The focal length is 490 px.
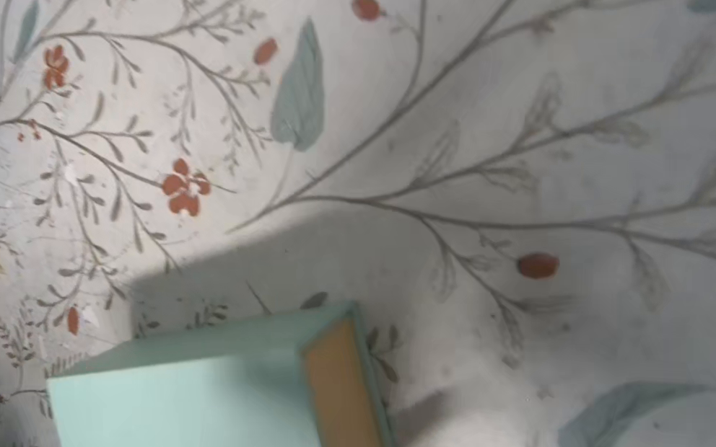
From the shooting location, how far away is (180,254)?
15.7 centimetres

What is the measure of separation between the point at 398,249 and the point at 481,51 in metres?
0.049

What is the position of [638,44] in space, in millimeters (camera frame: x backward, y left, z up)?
(-109, -55, 34)

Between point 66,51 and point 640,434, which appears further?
point 66,51

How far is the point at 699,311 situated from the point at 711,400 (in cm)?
1.7

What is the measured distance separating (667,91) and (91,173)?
0.564 ft

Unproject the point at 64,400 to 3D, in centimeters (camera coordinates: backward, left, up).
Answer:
(-12.9, 8.6, -4.8)

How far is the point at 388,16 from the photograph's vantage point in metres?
0.125

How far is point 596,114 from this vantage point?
113 millimetres

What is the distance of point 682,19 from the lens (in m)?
0.107

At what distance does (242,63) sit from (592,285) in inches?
4.13

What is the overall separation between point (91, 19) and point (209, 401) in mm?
133

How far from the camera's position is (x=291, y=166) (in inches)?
5.47

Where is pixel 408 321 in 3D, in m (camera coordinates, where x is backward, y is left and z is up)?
(-0.133, -0.012, -0.024)

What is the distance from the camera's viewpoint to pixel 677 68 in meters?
0.108

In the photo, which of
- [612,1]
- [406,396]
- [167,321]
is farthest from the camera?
[167,321]

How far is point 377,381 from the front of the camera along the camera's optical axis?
0.138 m

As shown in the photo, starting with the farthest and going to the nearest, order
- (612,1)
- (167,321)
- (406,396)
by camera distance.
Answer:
(167,321) → (406,396) → (612,1)

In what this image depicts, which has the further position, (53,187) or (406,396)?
(53,187)

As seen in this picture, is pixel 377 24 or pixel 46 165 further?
pixel 46 165

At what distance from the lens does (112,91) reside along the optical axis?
0.525ft

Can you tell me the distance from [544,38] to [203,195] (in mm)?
102

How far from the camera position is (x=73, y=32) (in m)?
0.163
